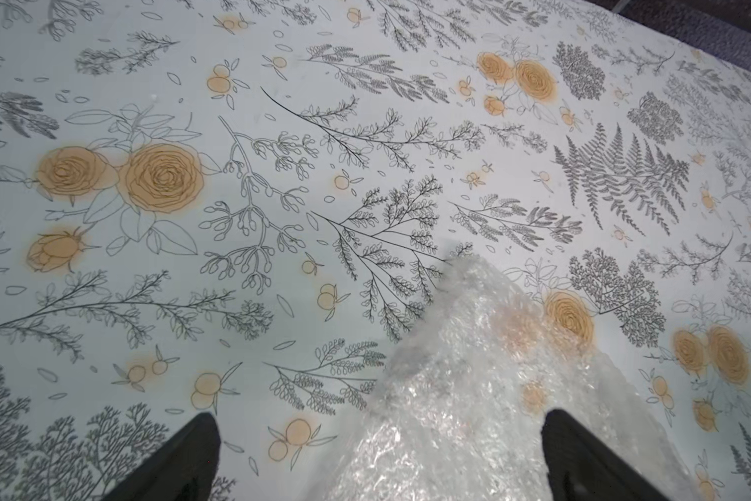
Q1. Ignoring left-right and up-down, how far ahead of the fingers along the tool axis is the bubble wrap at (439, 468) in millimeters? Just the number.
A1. 40

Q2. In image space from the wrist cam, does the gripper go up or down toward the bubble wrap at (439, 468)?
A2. down

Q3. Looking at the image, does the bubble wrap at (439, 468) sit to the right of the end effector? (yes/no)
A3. Yes.

